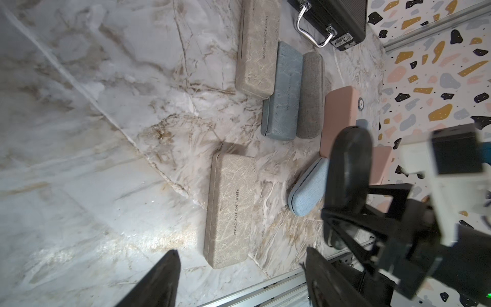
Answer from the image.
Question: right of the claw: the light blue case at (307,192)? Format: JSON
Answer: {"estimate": true}

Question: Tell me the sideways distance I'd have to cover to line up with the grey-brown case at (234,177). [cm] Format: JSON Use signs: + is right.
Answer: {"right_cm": -1.2}

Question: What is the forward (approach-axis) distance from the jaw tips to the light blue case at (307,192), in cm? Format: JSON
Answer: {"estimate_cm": 23.0}

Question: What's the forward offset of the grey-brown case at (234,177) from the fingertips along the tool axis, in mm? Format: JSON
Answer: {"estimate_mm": 157}

